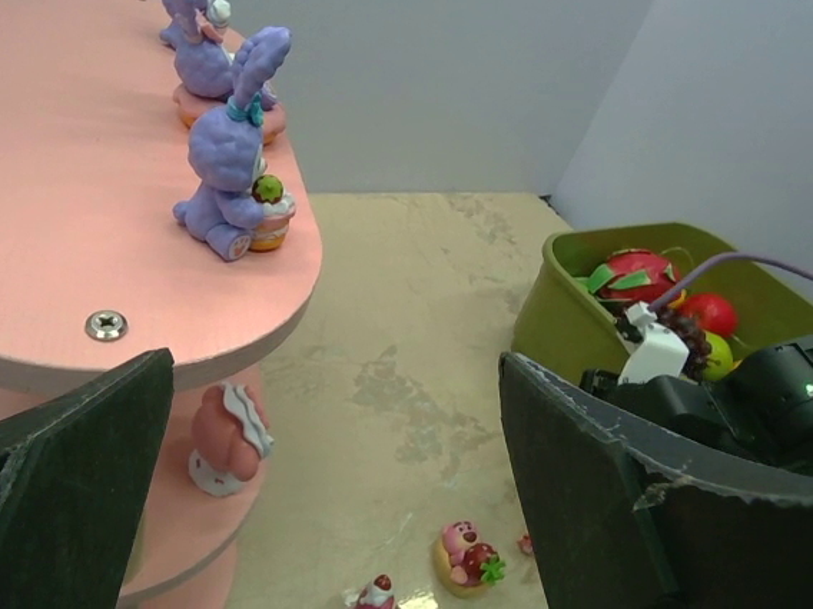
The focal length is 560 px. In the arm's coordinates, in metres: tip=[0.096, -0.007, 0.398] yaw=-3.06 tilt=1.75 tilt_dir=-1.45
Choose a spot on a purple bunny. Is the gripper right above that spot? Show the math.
Purple bunny: at (222, 215)
Going straight down, the gripper lands at: (305, 450)
Offset right in the picture: about -0.044 m
Offset up in the picture: about 0.087 m
Picture right, in the arm's axes = (cos(yaw), sin(yaw)) = (cos(-3.06), sin(-3.06)) = (-0.997, -0.082)
Picture up, in the arm's axes = (-sin(yaw), cos(yaw)) = (0.082, -0.997)
Move = offset right * picture right + offset up * picture up = -0.044 * (-0.997, -0.082) + 0.087 * (0.082, -0.997) = (0.051, -0.083) m
New position = tip + move = (0.096, -0.007) + (0.051, -0.083) = (0.147, -0.090) m
Distance to move = sqrt(0.051^2 + (-0.083)^2) = 0.097 m
Lined up (within 0.02 m)? 0.097 >= 0.02, so no
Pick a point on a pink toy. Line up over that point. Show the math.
Pink toy: at (232, 441)
Going straight down, the gripper lands at: (305, 450)
Offset right in the picture: about -0.025 m
Offset up in the picture: about 0.075 m
Picture right, in the arm's axes = (cos(yaw), sin(yaw)) = (cos(-3.06), sin(-3.06)) = (-0.997, -0.082)
Picture up, in the arm's axes = (-sin(yaw), cos(yaw)) = (0.082, -0.997)
Move = offset right * picture right + offset up * picture up = -0.025 * (-0.997, -0.082) + 0.075 * (0.082, -0.997) = (0.031, -0.073) m
New position = tip + move = (0.096, -0.007) + (0.031, -0.073) = (0.127, -0.080) m
Distance to move = sqrt(0.031^2 + (-0.073)^2) = 0.079 m
Lined up already (within 0.02 m)? 0.079 >= 0.02, so no
